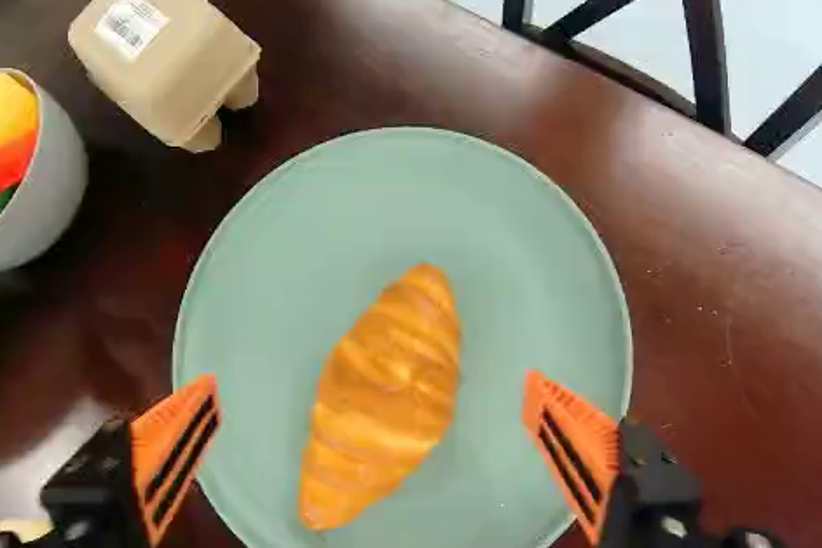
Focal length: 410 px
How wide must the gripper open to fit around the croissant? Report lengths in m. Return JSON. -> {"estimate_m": 0.066}
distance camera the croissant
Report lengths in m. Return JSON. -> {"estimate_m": 0.190}
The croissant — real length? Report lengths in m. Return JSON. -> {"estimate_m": 0.124}
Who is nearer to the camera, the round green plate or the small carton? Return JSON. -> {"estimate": "round green plate"}
